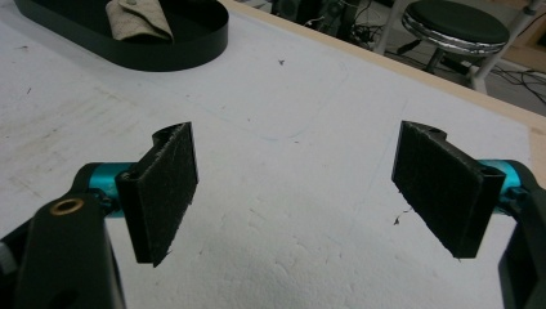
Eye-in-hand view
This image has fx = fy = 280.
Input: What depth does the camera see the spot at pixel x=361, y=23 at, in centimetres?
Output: It's roughly 204.0 centimetres from the lens.
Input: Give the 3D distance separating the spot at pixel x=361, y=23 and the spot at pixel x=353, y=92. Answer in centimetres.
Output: I'd say 201.9 centimetres.
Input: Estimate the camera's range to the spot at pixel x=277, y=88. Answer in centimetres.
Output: It's roughly 30.1 centimetres from the lens.
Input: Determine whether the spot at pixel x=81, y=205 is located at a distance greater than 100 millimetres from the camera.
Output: no
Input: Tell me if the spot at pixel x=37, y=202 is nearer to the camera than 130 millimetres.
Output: no
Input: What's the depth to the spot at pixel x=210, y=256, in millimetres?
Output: The camera is 171 millimetres from the spot at pixel x=210, y=256.
